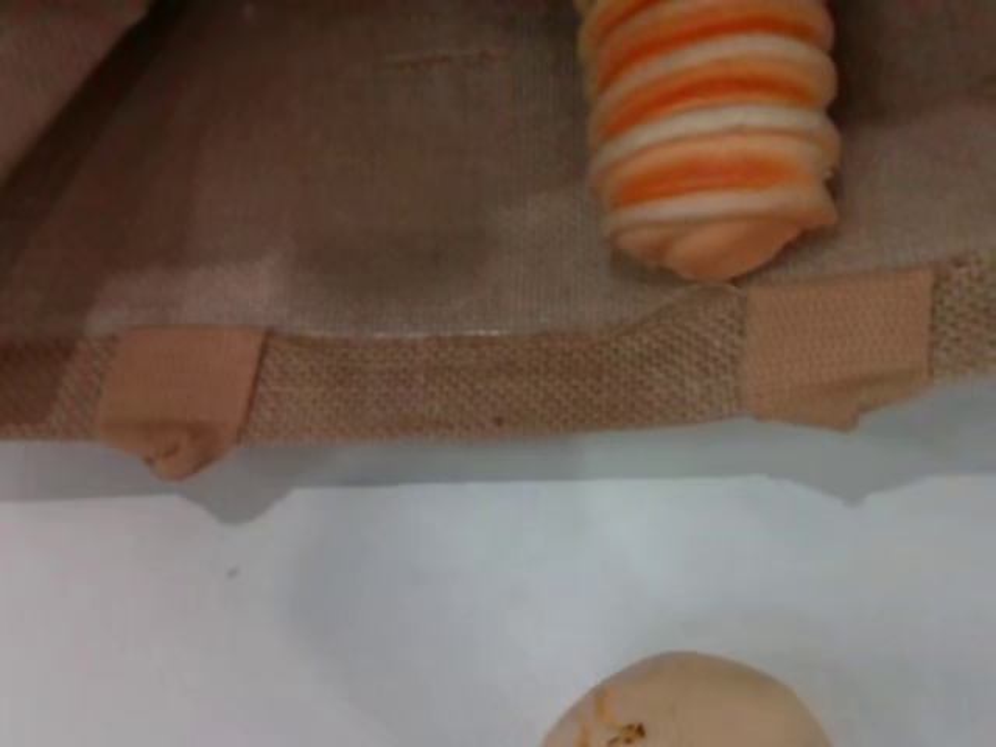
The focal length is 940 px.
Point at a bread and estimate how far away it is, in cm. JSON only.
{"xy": [715, 140], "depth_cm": 21.3}
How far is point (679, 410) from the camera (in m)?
0.221
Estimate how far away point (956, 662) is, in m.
0.211
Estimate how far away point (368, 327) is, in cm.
25.3
